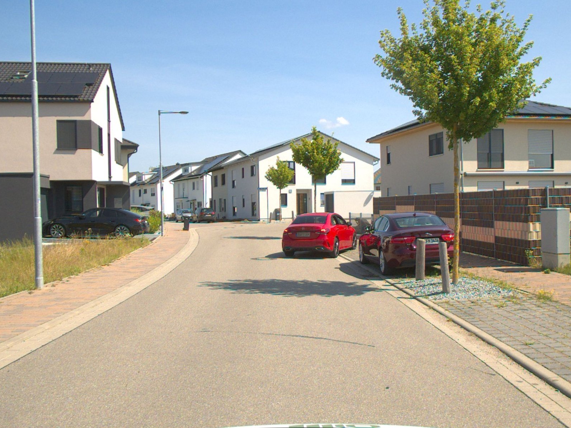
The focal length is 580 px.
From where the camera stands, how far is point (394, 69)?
11.3 m

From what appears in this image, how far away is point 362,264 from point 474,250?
12.5ft

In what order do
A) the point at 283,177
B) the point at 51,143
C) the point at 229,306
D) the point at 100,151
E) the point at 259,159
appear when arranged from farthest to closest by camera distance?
the point at 259,159, the point at 283,177, the point at 100,151, the point at 51,143, the point at 229,306

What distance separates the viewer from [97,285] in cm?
1187

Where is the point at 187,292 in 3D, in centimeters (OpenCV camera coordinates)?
(-187, 143, 1112)

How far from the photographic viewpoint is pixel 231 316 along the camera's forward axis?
8.49 m

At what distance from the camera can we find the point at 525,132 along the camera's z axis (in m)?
31.6

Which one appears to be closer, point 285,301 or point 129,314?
point 129,314

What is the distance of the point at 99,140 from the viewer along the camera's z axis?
102ft

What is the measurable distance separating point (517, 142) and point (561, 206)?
18676 mm

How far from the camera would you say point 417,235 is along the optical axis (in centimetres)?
1295

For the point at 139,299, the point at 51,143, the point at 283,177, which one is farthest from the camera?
the point at 283,177

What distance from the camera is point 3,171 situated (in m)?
27.8

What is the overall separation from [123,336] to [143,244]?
53.5 feet

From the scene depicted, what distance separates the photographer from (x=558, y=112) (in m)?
31.7

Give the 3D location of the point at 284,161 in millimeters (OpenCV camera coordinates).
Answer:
(-118, -5048, 57476)

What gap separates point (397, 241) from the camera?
13.1 m

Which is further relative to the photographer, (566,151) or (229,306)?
(566,151)

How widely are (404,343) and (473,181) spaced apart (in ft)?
84.7

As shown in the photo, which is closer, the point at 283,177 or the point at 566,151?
the point at 566,151

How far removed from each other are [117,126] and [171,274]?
2429cm

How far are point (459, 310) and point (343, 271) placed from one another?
20.2 feet

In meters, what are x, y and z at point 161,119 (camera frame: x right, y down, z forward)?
(-6.66, -4.85, 31.19)
